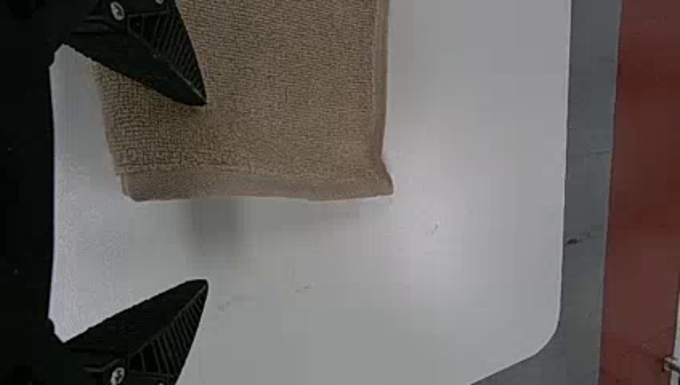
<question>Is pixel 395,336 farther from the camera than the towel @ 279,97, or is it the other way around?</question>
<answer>pixel 395,336</answer>
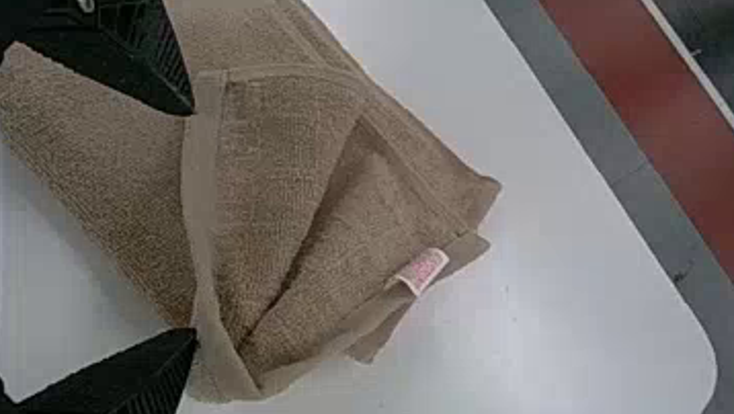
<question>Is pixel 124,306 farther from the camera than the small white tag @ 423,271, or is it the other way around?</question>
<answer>the small white tag @ 423,271</answer>
